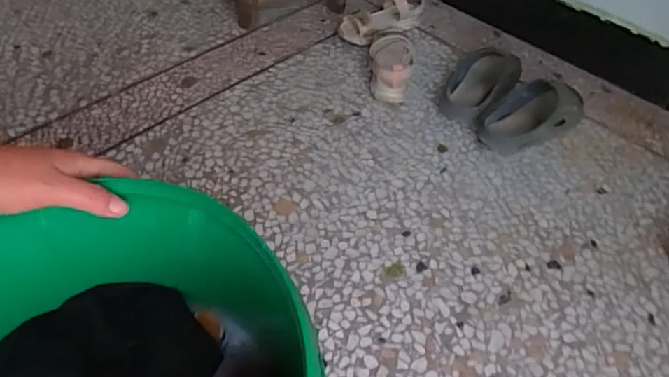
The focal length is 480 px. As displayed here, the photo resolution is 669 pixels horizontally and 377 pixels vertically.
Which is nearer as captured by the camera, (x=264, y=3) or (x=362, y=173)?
(x=362, y=173)

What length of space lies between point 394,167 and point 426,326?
12.53 inches

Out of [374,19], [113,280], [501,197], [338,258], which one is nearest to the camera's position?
[113,280]

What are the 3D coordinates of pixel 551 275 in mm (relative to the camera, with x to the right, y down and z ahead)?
(348, 139, 774)

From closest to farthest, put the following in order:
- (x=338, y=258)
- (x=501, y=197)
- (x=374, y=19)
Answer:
(x=338, y=258)
(x=501, y=197)
(x=374, y=19)

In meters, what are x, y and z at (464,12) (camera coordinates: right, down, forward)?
(0.364, -0.492, 1.356)

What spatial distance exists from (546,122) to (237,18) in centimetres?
80.6

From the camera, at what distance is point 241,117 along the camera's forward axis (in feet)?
3.245

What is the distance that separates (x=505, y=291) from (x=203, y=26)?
3.165 feet

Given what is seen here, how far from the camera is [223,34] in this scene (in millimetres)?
1216

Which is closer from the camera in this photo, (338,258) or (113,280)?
(113,280)

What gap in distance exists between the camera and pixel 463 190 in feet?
2.905

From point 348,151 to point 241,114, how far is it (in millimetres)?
241

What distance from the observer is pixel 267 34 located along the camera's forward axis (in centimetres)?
121.5

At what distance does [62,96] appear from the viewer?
101.9 centimetres

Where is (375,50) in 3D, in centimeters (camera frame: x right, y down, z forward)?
(9.2, -31.0, 108.3)

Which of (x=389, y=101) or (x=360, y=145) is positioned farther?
(x=389, y=101)

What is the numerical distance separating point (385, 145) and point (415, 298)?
332mm

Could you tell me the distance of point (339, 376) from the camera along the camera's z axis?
2.116 feet

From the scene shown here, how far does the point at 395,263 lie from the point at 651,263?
0.432 meters

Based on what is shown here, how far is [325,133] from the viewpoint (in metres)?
0.959

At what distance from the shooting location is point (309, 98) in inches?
40.62

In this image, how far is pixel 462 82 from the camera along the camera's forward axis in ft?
3.458
